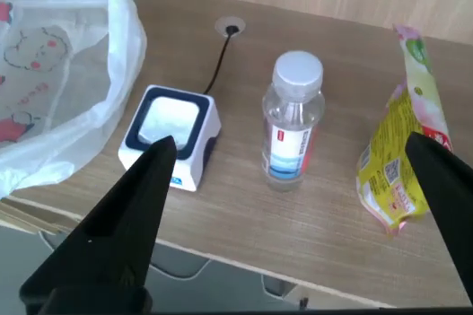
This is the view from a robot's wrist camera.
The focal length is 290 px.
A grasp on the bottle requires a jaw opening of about 4.7 cm.
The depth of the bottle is 22.6 cm.
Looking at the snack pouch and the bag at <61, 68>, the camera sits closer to the snack pouch.
